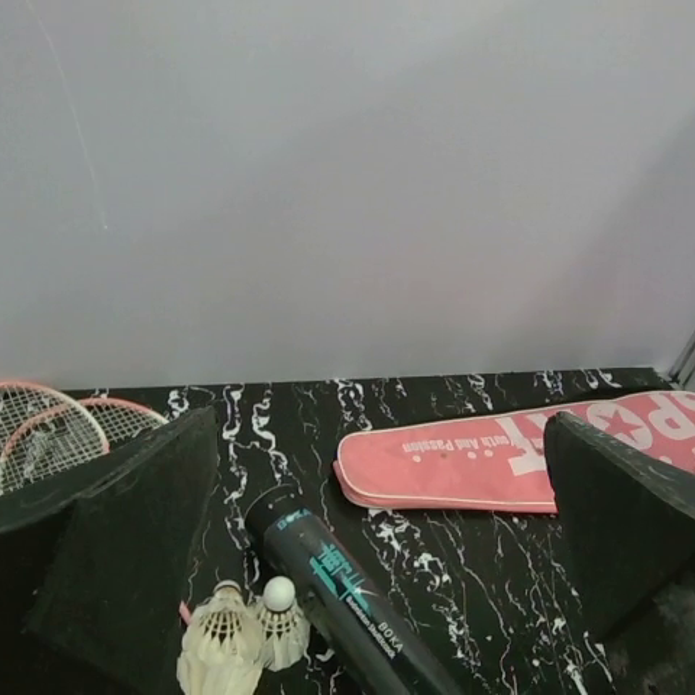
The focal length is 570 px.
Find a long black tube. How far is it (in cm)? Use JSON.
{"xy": [377, 645], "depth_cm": 46.9}
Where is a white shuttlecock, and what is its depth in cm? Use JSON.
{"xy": [219, 662], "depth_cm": 44.8}
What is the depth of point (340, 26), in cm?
55.9
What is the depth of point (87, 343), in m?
0.695
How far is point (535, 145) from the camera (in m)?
0.698
